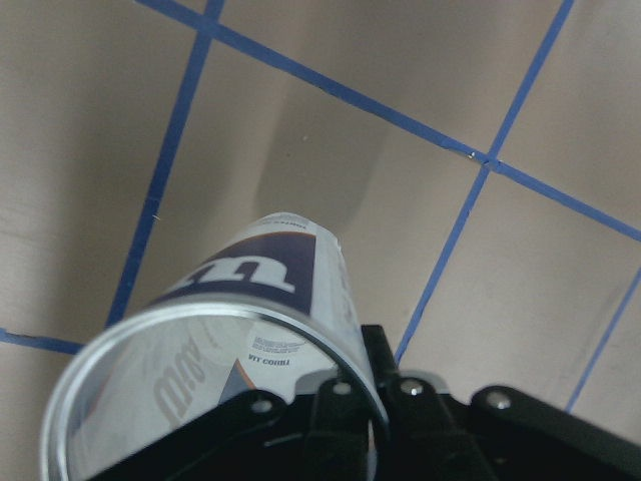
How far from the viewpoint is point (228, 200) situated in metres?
0.335

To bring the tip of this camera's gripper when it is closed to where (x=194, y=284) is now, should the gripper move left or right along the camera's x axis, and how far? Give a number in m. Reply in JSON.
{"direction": "left", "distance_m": 0.050}

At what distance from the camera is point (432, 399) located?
10.7cm

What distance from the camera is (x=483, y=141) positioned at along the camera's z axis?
38.6cm

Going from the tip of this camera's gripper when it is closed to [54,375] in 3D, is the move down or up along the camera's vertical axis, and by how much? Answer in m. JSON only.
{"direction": "down", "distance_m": 0.059}

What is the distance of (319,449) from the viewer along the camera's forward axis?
0.273 ft

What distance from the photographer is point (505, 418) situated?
0.328 feet

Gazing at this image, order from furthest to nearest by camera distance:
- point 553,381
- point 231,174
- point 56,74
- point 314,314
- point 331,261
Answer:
point 553,381
point 231,174
point 56,74
point 331,261
point 314,314

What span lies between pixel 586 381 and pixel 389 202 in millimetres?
338

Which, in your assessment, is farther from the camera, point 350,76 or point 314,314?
point 350,76

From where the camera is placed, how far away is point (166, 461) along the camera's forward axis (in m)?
0.088

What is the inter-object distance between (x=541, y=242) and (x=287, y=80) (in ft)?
0.914

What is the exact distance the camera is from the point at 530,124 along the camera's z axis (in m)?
0.395

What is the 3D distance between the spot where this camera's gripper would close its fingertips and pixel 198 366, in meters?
0.074

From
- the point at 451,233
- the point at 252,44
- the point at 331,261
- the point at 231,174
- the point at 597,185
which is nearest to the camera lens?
the point at 331,261

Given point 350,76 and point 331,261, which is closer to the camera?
point 331,261

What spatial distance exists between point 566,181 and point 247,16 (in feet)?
1.016

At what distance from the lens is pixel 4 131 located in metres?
0.280

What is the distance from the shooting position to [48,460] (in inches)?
5.23

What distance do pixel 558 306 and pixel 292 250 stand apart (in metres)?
0.392

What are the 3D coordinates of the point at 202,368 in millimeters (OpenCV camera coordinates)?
(-52, 54, 194)

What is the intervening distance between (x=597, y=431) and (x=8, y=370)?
0.363m

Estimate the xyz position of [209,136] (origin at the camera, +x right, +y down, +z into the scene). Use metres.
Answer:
(-0.081, -0.069, 0.317)

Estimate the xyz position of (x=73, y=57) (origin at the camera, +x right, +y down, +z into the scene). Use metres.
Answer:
(-0.152, -0.108, 0.279)

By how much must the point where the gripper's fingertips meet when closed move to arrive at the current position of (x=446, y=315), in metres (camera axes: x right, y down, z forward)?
(0.096, 0.031, 0.271)

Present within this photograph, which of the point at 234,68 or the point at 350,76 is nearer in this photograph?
the point at 234,68

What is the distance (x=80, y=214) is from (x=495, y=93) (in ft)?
1.051
